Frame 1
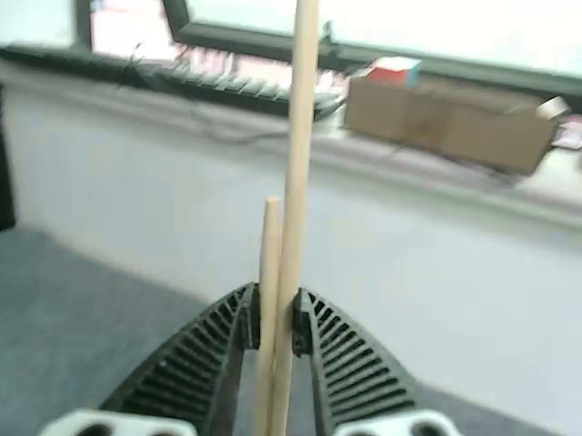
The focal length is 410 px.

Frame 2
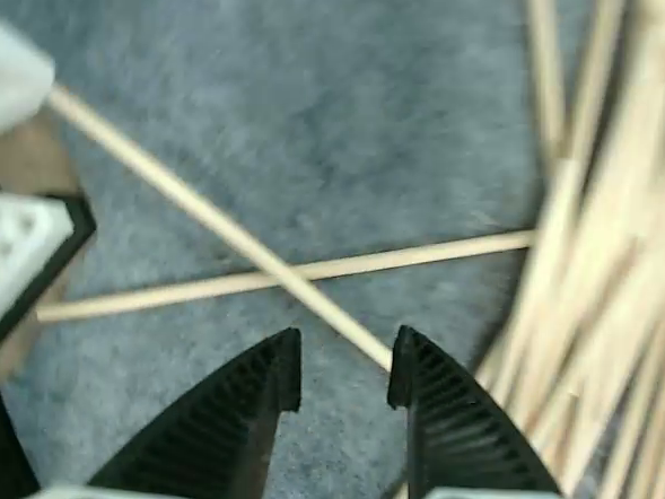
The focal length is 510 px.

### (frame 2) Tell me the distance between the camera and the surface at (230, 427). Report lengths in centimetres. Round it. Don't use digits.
Nine centimetres.

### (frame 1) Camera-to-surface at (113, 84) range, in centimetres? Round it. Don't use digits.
Forty-nine centimetres.

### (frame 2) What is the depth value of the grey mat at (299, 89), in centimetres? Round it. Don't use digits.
Seventeen centimetres.

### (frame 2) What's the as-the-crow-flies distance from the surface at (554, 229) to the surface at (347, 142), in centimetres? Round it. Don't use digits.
Eight centimetres.

